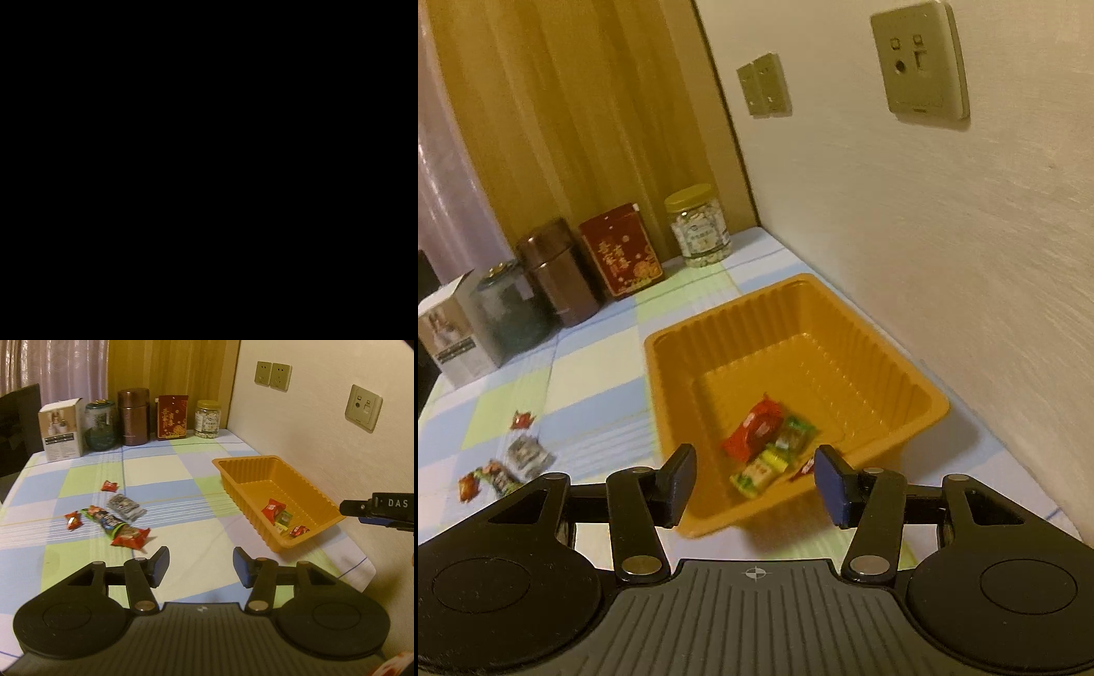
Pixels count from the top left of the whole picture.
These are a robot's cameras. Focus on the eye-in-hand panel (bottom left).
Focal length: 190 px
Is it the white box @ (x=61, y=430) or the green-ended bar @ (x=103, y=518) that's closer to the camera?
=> The green-ended bar.
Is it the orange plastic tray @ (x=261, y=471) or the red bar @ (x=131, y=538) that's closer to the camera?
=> The red bar.
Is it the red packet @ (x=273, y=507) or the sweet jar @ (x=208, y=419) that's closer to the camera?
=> The red packet.
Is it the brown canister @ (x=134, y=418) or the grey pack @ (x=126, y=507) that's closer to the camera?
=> The grey pack.
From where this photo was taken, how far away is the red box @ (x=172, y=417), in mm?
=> Roughly 617 mm.
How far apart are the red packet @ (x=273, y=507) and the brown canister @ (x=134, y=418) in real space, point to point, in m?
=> Roughly 0.503 m.
